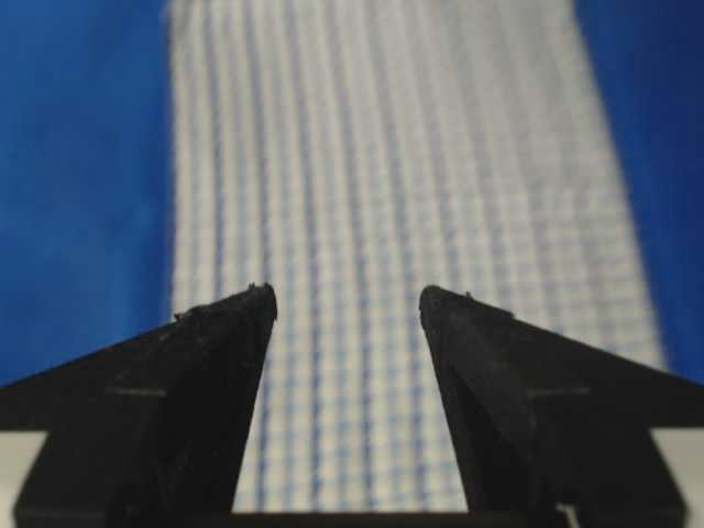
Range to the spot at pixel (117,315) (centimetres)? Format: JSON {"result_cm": 39.6}
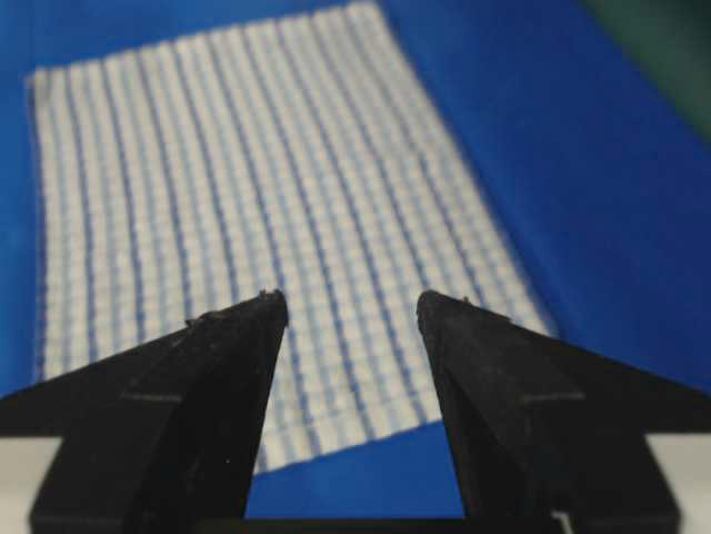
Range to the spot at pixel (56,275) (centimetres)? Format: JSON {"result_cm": 42.5}
